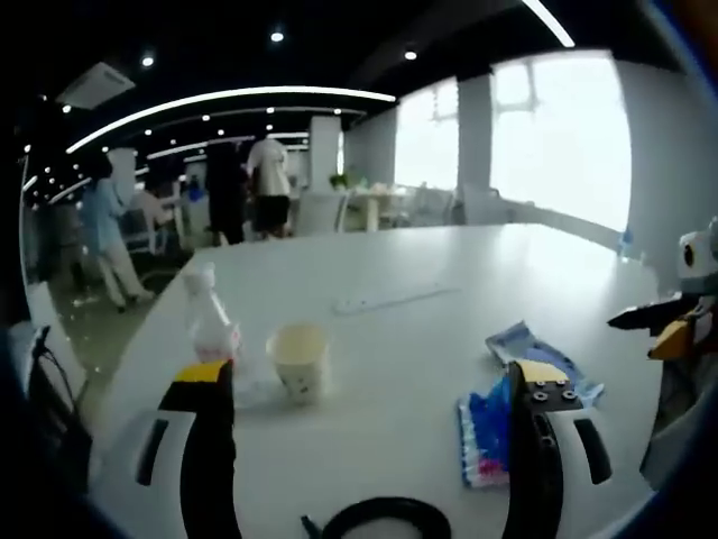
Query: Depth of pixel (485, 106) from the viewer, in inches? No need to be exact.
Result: 89 in
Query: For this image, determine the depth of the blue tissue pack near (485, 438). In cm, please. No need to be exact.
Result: 18 cm
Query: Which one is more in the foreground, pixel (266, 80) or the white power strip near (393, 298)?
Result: The white power strip near (393, 298)
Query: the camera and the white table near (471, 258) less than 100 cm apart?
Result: Yes
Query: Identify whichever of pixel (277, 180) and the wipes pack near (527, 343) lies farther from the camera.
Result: Pixel (277, 180)
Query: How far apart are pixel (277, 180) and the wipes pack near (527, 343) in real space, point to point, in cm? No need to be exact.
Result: 249 cm
